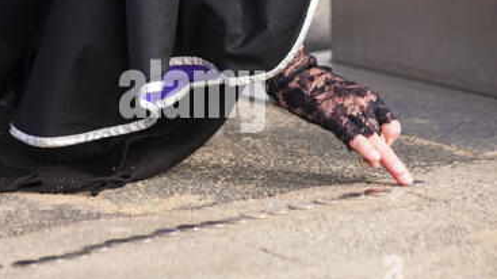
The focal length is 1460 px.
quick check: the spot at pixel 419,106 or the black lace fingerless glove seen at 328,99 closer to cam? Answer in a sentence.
Weighing the spot at pixel 419,106 against the black lace fingerless glove seen at 328,99 for camera distance, the nearer is the black lace fingerless glove seen at 328,99.

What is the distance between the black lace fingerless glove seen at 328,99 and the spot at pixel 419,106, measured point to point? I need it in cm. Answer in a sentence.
The spot at pixel 419,106 lies at a distance from the black lace fingerless glove seen at 328,99 of about 49.8 cm.

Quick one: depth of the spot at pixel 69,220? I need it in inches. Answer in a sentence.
Looking through the camera, the spot at pixel 69,220 is about 63.9 in away.

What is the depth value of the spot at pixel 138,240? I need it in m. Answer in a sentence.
From the lens, the spot at pixel 138,240 is about 1.546 m away.

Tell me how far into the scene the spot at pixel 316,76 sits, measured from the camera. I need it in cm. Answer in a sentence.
The distance between the lens and the spot at pixel 316,76 is 176.7 cm.

